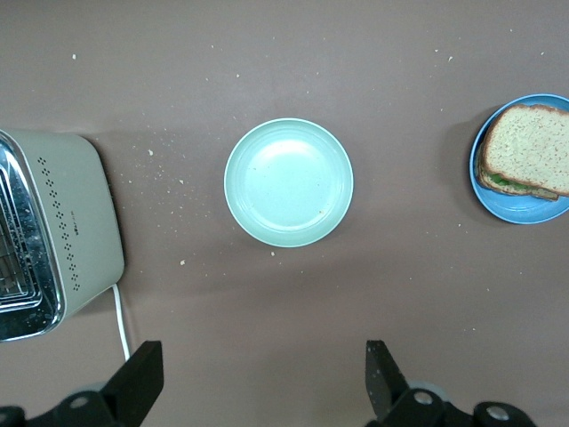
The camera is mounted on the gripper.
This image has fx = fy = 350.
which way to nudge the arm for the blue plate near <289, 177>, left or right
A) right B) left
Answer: A
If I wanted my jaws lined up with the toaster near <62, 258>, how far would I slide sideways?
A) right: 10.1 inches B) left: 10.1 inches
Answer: B
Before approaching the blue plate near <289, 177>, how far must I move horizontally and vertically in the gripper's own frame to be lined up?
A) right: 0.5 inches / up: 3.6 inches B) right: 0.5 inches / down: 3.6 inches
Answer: A
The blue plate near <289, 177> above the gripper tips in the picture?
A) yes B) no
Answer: A
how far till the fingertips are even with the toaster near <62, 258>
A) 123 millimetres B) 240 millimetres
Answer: B
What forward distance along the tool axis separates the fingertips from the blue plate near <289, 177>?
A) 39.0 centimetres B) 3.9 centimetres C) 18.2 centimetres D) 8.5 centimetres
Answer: A
